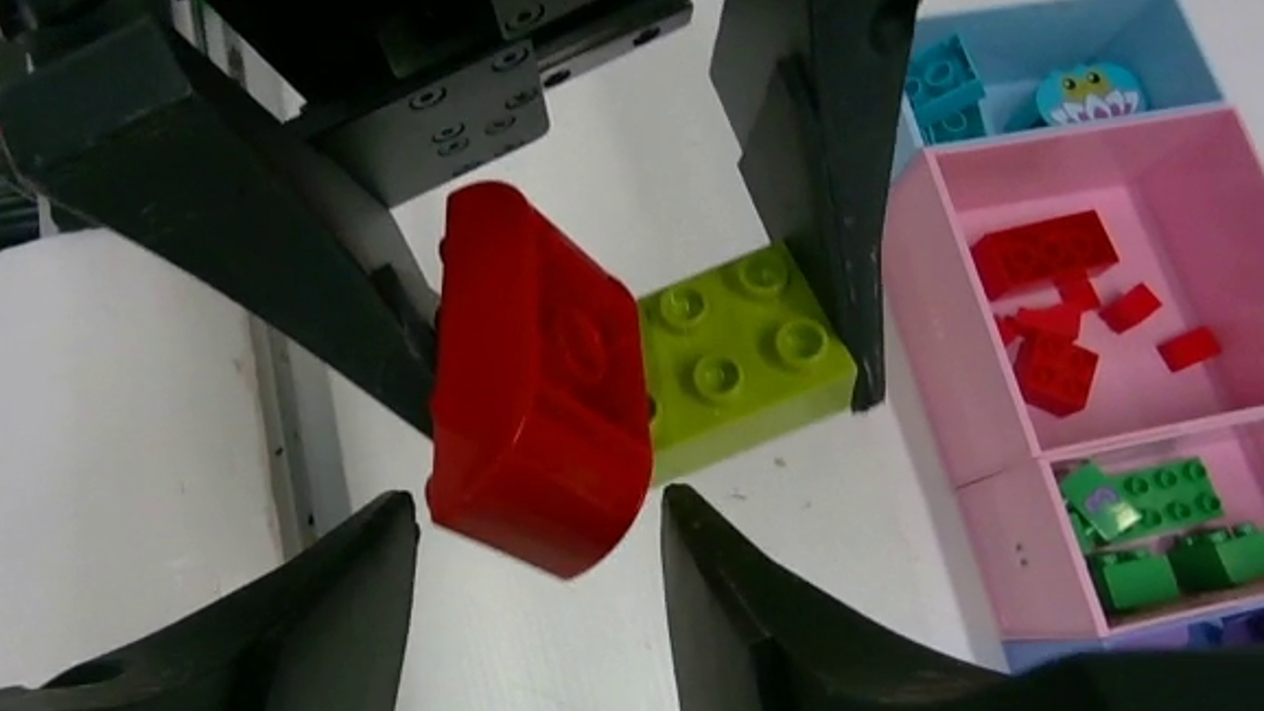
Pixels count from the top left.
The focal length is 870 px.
The vertical direction in the picture that takes the narrow glossy pink plastic bin at <1173, 182> to the curved shiny red plastic brick at <543, 434> is down.
If the curved shiny red plastic brick at <543, 434> were picked up and set down at the narrow glossy pink plastic bin at <1173, 182>, it would have traveled across the image to the right.
In terms of distance from the viewer, the curved shiny red plastic brick at <543, 434> is, compared with the narrow glossy pink plastic bin at <1173, 182>, closer.
